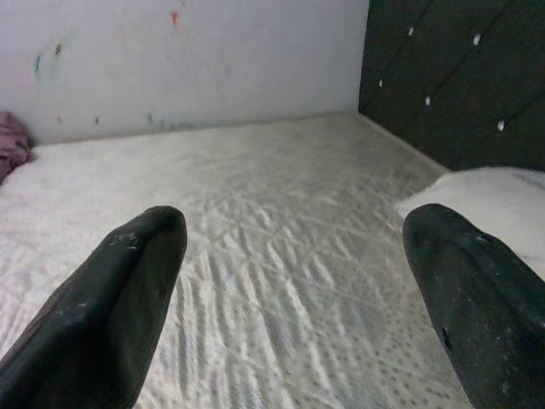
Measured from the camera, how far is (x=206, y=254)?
2.283 feet

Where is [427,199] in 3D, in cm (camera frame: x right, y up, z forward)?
(29.5, 0.9, 66.9)

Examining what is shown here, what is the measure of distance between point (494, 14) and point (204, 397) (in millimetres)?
956

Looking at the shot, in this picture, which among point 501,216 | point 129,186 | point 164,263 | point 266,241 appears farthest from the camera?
point 129,186

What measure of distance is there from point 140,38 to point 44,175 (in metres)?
0.52

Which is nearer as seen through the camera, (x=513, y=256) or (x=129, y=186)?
(x=513, y=256)

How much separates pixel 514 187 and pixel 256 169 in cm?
62.3

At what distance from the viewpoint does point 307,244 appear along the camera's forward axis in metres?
0.72

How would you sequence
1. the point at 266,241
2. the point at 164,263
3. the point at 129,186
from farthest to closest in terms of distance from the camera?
the point at 129,186 → the point at 266,241 → the point at 164,263

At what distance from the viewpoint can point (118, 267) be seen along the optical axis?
67mm

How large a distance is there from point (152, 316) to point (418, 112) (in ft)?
3.70

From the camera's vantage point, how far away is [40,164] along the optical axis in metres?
1.04

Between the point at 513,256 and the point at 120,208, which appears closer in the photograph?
the point at 513,256

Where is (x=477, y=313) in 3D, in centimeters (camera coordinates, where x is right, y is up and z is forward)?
(4.1, -2.2, 6.9)

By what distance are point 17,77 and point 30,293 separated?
2.666 feet

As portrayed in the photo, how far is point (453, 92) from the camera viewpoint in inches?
36.14

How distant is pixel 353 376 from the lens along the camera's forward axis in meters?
0.48

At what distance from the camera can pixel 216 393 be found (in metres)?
0.46

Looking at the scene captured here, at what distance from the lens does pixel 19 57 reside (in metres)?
1.05

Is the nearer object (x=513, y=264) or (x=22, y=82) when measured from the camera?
(x=513, y=264)

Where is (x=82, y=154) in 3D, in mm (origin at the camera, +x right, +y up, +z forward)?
(-612, 159, 1100)

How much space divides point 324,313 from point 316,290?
52 millimetres

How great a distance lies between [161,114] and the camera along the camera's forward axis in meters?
1.24
